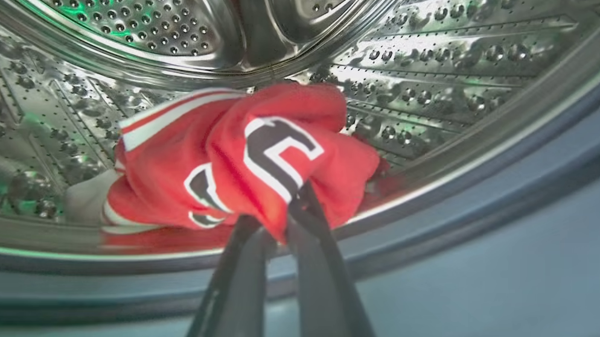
Q: Please verify whether the lens is less than 7 cm from the spot at [476, 260]. (Y/N)
A: N
Q: Find which of the spot at [436, 261] and the spot at [588, 188] lies farther from the camera.
A: the spot at [436, 261]
Q: How far is the spot at [414, 214] from where the picture was taken? (in centimetres)
A: 17.7 cm
